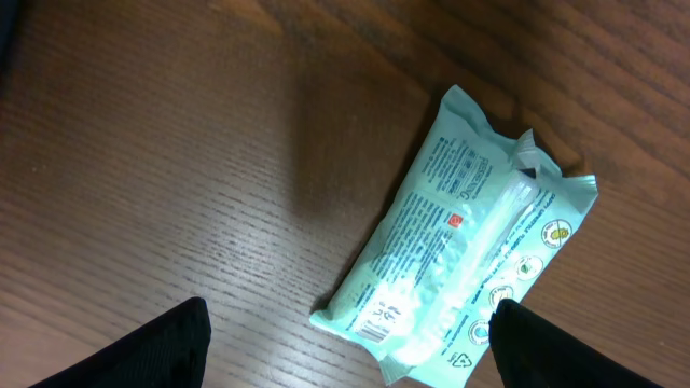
Q1. Toward the green bag at (x=487, y=211): must the small barcode shift left or right in the frame?
A1. Right

Q2. Within the camera frame, is the small barcode situated up or down from the green bag at (x=487, y=211)?
A2. Down

